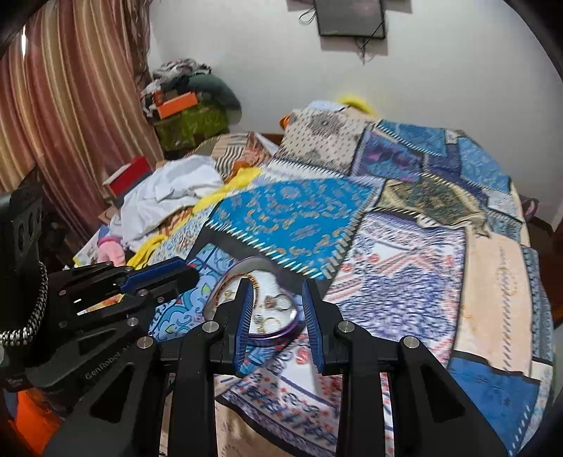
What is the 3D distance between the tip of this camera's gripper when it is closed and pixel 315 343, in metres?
0.053

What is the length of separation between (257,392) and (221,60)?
6.110 ft

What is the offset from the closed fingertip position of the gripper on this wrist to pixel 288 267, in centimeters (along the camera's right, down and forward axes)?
(1.7, 0.9, 15.2)

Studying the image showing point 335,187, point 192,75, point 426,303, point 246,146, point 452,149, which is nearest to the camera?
point 426,303

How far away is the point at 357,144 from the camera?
0.533m

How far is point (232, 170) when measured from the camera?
90.9 cm

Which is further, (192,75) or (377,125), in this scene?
(192,75)

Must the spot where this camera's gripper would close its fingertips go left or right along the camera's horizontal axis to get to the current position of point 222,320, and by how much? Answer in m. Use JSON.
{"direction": "left", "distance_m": 0.022}

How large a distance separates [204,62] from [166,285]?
6.227 feet

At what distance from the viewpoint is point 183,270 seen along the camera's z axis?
0.458ft

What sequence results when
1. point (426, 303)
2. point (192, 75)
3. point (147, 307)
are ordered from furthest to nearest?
point (192, 75) → point (426, 303) → point (147, 307)

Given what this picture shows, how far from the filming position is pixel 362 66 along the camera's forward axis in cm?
94.3

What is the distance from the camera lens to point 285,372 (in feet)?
0.512

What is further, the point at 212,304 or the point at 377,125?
the point at 377,125

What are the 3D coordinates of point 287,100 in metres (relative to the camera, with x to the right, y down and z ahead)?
(0.093, -0.939, 1.333)

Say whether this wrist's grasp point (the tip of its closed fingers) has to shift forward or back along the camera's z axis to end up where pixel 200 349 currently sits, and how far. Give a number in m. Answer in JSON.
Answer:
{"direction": "back", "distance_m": 0.066}

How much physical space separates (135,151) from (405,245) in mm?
1849

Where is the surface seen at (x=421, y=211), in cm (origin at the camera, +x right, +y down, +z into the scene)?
(24.3, -3.5, 29.9)

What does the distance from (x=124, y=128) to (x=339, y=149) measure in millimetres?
1645

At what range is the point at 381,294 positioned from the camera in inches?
8.01

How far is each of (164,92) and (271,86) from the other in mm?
774

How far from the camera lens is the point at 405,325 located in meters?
0.159

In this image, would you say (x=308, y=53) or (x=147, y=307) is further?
(x=308, y=53)

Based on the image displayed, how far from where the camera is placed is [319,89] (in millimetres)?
1182

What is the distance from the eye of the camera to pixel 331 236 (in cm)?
29.2

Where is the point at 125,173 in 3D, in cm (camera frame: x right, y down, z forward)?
(-77.9, -31.0, 91.5)

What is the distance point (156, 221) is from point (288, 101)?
1239 millimetres
